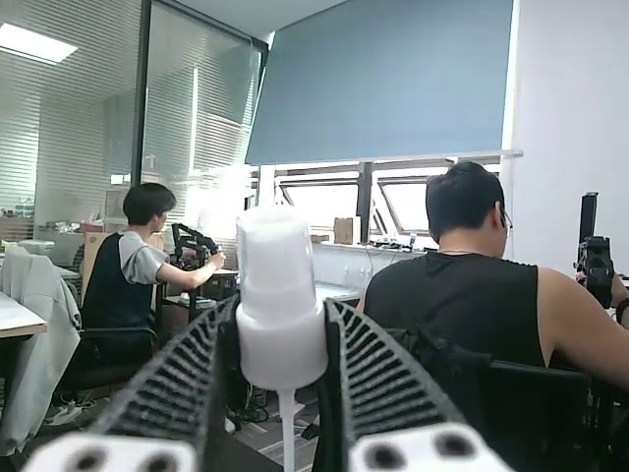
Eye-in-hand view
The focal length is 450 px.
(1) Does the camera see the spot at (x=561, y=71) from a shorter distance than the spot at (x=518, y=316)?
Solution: No.
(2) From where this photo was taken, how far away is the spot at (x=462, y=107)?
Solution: 7.6 ft.
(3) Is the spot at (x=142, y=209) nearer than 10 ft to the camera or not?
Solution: Yes.
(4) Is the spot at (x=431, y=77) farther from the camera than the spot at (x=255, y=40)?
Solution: No.
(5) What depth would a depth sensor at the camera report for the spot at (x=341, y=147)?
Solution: 9.3 ft.
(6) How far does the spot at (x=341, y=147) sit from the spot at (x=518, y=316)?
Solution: 7.1 ft.
